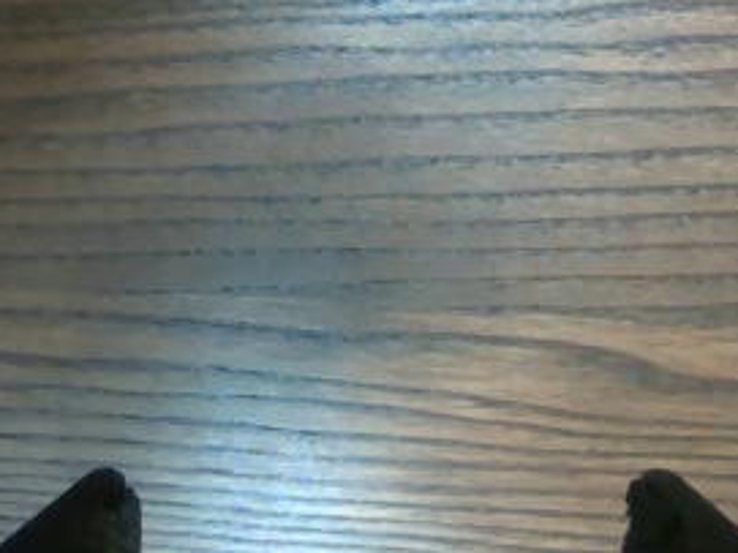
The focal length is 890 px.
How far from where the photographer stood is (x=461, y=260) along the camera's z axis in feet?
0.559

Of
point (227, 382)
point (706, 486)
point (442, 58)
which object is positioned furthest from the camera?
point (706, 486)

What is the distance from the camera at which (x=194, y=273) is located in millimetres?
164

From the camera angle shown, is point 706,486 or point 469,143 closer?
point 469,143

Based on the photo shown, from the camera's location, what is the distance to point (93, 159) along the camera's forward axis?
0.153 m

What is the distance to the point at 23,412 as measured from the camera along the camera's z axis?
0.172m

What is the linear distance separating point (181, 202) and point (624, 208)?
0.275 ft

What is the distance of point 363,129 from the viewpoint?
15.7cm

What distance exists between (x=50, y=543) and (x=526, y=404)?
0.125 meters

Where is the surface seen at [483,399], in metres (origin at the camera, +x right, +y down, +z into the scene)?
(0.023, 0.025, 0.184)

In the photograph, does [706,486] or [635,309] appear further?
[706,486]

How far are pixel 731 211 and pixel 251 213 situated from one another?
0.094 meters

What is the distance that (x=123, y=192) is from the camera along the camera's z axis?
0.512 feet

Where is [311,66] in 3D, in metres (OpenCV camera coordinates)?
(-0.010, -0.036, 0.151)

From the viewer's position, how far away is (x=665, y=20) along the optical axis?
156 millimetres

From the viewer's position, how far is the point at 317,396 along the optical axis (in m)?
0.179

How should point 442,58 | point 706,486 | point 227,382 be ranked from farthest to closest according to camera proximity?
point 706,486 → point 227,382 → point 442,58

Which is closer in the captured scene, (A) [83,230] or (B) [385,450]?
(A) [83,230]

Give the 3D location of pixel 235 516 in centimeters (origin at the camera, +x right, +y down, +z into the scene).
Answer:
(-2.8, 4.9, 18.8)

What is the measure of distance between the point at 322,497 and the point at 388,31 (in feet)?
0.319

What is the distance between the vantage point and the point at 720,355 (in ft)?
0.616

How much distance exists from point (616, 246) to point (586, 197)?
0.50 inches
